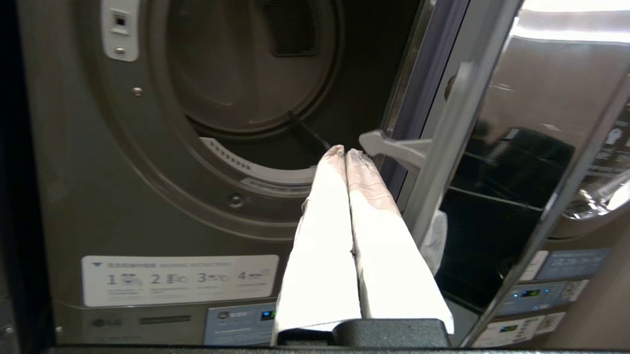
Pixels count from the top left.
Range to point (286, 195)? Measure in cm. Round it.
50 centimeters

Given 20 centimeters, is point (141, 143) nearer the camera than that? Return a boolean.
False

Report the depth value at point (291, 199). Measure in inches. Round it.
20 inches

